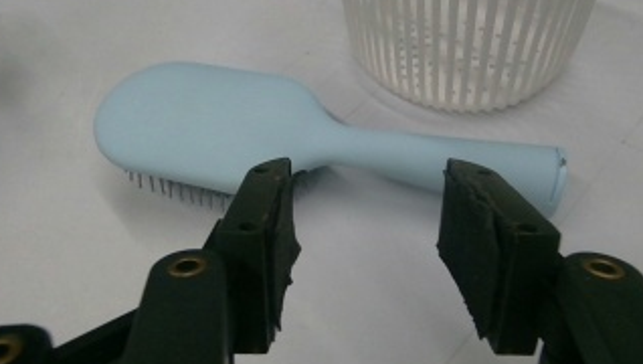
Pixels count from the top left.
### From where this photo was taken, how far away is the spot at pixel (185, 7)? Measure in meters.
0.341

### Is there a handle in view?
Yes.

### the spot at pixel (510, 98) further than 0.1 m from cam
Yes.

